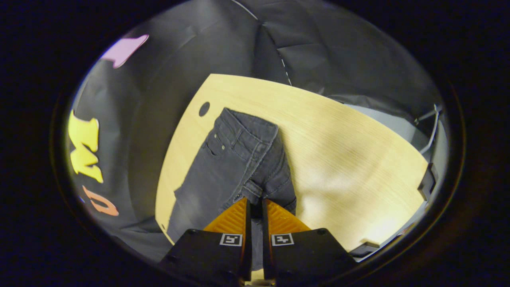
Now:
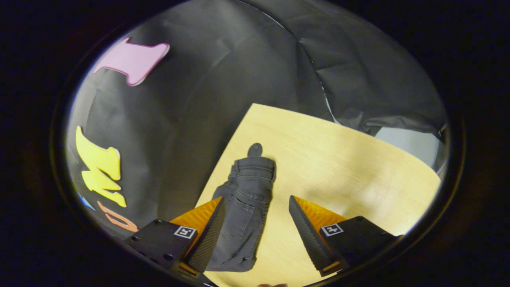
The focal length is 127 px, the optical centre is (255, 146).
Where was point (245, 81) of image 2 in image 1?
[204, 57]
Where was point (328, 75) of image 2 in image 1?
[289, 53]
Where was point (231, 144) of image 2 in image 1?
[190, 108]
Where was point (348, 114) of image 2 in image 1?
[308, 90]
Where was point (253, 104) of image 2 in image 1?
[211, 74]
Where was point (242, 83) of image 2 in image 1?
[201, 58]
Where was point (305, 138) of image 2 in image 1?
[237, 94]
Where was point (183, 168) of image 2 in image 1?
[149, 132]
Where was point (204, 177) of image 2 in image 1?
[166, 140]
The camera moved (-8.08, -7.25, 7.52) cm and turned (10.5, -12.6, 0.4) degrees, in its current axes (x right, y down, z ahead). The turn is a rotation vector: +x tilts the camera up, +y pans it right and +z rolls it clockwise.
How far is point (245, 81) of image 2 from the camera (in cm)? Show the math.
Match in image 1: (204, 57)
Lens distortion: too large to triangulate
Depth ≈ 39.1 cm
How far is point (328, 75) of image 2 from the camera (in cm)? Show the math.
Match in image 1: (289, 53)
Lens distortion: too large to triangulate
Depth ≈ 50.3 cm
